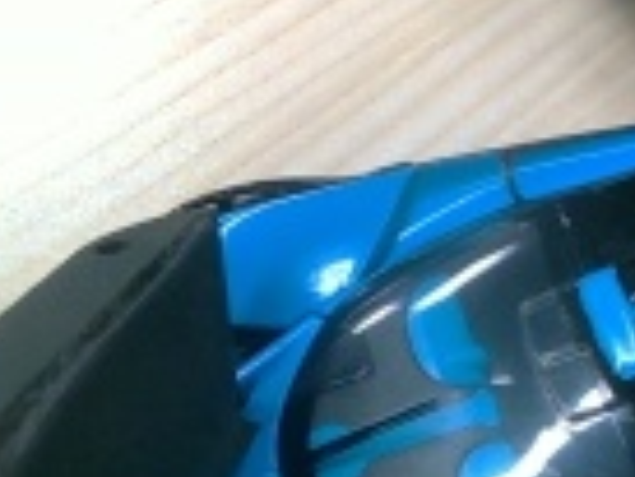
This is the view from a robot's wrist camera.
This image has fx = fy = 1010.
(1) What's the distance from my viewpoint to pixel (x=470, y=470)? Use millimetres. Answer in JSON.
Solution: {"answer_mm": 80}
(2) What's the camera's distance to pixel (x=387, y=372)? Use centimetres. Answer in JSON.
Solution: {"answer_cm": 8.6}
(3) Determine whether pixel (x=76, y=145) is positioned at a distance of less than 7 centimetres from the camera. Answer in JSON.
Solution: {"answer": false}
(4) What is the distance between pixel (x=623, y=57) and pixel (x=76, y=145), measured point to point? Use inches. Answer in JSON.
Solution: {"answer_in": 3.3}
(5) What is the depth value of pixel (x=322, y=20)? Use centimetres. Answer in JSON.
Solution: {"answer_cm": 16.5}
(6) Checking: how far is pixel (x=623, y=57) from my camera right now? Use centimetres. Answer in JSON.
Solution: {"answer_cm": 15.6}
